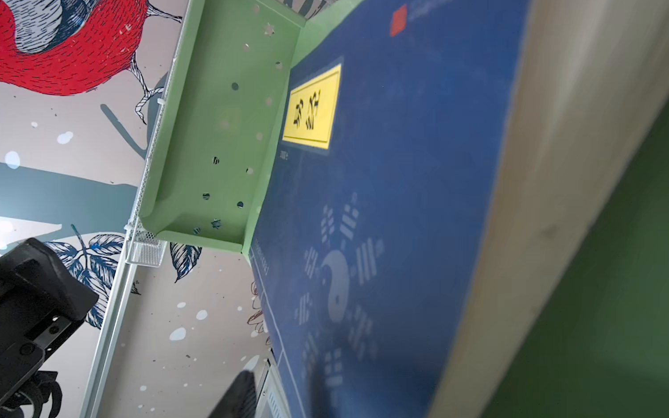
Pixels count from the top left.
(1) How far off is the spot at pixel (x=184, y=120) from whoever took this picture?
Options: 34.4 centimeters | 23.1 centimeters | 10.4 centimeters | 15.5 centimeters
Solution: 23.1 centimeters
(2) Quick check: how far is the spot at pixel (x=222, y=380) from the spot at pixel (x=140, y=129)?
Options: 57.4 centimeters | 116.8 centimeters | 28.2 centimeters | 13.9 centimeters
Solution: 57.4 centimeters
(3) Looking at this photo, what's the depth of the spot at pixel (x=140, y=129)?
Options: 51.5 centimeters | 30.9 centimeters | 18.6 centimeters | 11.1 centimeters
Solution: 51.5 centimeters
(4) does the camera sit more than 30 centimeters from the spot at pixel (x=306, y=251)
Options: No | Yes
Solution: No
